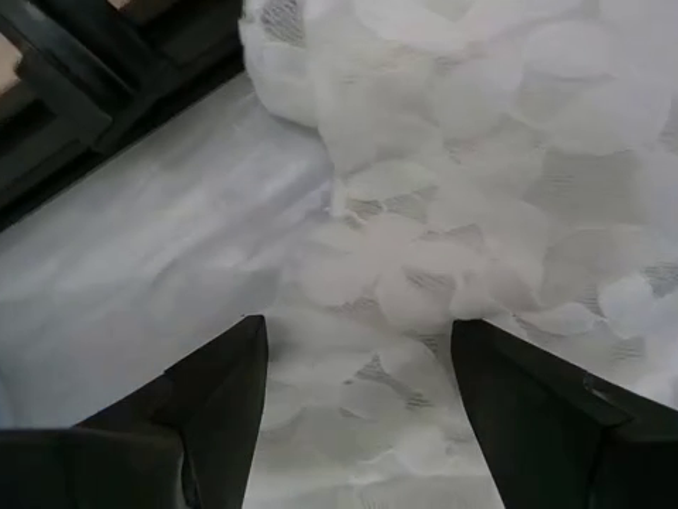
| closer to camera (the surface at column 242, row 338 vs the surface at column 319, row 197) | surface at column 242, row 338 |
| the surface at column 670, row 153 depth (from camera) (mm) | 100 |
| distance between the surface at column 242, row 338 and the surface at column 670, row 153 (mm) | 98 |
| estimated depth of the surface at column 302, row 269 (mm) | 112 |
